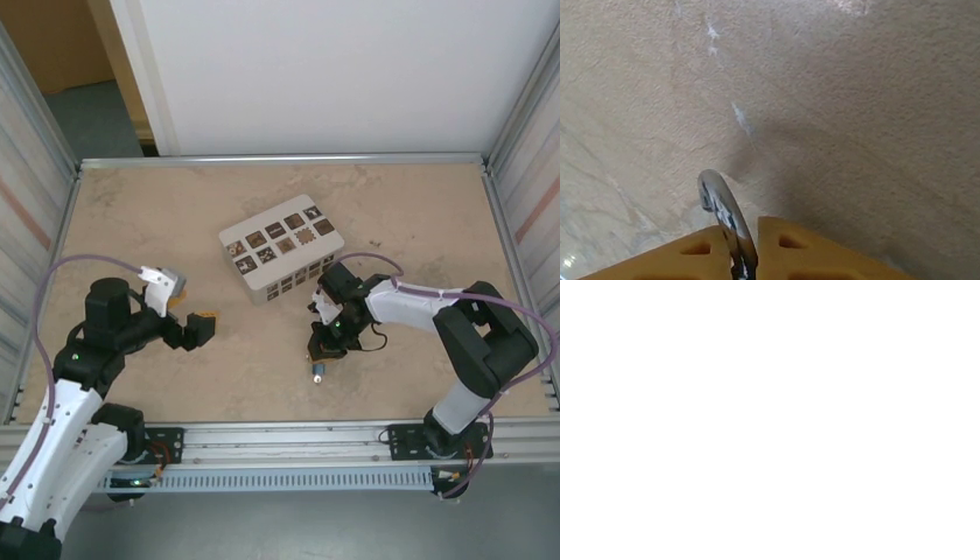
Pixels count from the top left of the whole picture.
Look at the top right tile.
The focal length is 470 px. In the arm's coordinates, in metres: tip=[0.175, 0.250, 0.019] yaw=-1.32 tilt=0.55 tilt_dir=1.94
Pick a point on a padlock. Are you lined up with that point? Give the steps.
Padlock: at (720, 203)
Spot straight below the gripper: (774, 223)
Offset right in the picture ~ -0.006 m
Offset up in the picture ~ 0.013 m
Picture right, in the arm's axes = (cos(yaw), sin(yaw)) = (cos(-1.32), sin(-1.32)) = (0.248, -0.969)
Picture up, in the arm's axes = (-sin(yaw), cos(yaw)) = (0.969, 0.248)
Move = offset right * picture right + offset up * picture up = -0.006 * (0.248, -0.969) + 0.013 * (0.969, 0.248) = (0.011, 0.009) m
Target = tip + move = (0.175, 0.250) + (0.011, 0.009) = (0.186, 0.259) m
Distance to move = sqrt(0.011**2 + 0.009**2) = 0.014 m
Lined up (within 0.02 m)? 0.014 < 0.02, so yes
